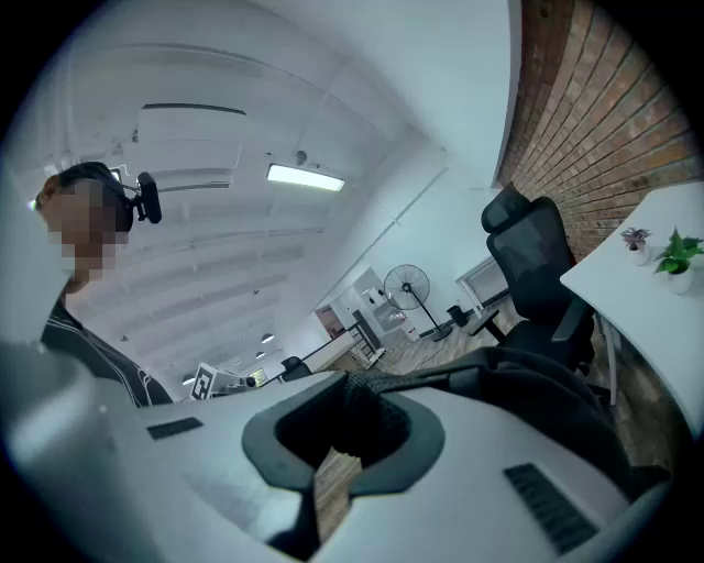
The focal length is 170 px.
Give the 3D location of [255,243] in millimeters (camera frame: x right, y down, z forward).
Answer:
(-2019, -857, 3091)

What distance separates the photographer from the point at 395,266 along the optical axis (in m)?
3.100

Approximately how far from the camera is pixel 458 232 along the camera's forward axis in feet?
7.358

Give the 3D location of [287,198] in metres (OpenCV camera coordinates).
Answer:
(-1.162, -1.533, 2.628)

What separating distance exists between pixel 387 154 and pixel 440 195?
1.247 metres

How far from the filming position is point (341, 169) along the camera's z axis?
98.99 inches

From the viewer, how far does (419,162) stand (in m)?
2.266

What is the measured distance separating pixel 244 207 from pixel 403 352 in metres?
3.901

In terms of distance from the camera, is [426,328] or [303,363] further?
[426,328]

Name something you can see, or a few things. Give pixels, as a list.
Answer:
- bag (539, 407)

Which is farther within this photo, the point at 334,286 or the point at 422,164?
the point at 334,286

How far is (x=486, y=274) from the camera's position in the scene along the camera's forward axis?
209.0 cm

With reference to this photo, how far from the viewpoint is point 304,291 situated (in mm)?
5263

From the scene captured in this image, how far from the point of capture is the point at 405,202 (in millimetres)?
2637

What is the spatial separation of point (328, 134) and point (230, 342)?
6752 millimetres

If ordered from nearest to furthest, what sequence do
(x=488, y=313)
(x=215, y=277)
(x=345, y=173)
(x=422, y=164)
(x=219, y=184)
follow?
1. (x=488, y=313)
2. (x=219, y=184)
3. (x=422, y=164)
4. (x=345, y=173)
5. (x=215, y=277)

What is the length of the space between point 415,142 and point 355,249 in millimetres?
2344

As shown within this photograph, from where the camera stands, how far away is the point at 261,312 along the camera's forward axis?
5.344 meters
